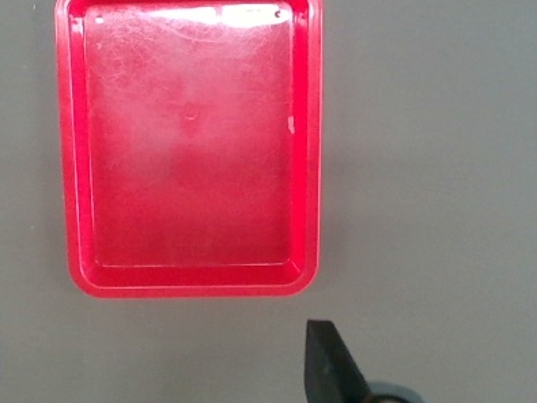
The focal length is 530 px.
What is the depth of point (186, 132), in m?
0.564
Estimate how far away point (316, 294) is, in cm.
58.9
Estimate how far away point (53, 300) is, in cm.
59.6
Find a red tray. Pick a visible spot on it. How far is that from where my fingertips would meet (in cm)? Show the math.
Where the fingertips would meet: pixel (156, 331), depth ≈ 16.4 cm
Red tray: pixel (189, 75), depth ≈ 55.5 cm
Forward = object depth - fingertip depth = 55.5 - 16.4 = 39.1 cm
Right of the fingertips ≈ 0.9 cm
Down from the fingertips ≈ -12.7 cm
Distance = sqrt(forward^2 + right^2 + down^2) = sqrt(39.1^2 + 0.9^2 + (-12.7)^2) = 41.1 cm
